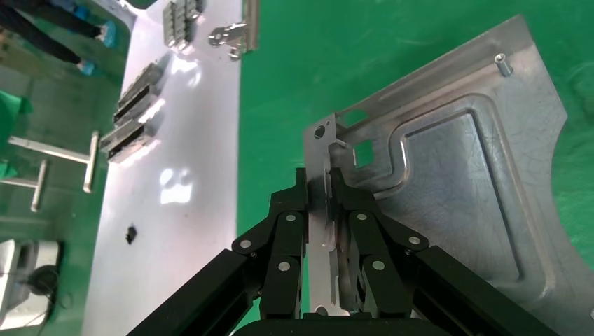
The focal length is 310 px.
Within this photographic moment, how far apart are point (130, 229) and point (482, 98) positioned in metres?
0.61

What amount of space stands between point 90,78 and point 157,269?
3193 millimetres

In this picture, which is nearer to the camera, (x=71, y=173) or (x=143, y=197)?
(x=143, y=197)

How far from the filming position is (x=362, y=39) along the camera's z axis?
251mm

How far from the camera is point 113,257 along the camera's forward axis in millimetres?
591

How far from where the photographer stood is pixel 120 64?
8.827ft

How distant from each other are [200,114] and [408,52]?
0.41m

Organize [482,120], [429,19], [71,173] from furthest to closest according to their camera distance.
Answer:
1. [71,173]
2. [429,19]
3. [482,120]

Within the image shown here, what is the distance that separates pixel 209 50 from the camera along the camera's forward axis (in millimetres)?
580

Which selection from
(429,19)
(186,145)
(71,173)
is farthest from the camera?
(71,173)

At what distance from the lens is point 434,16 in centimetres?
21.9

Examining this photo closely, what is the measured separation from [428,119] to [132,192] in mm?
601

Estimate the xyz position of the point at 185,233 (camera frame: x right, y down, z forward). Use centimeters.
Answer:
(-18.2, 10.1, 49.6)

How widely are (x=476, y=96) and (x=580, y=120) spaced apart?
0.195ft

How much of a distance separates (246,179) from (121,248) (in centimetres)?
44.5

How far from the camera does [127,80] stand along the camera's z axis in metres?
0.73

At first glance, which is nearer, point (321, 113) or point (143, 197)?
point (321, 113)

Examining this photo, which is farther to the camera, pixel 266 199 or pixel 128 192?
pixel 128 192

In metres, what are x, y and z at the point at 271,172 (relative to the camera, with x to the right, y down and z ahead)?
(-0.023, 0.001, 0.264)

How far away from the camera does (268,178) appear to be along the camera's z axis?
0.27 metres

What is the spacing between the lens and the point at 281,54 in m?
0.30

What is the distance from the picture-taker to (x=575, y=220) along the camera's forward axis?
5.97 inches

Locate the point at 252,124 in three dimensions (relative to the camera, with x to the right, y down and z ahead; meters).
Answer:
(-0.043, -0.045, 0.291)
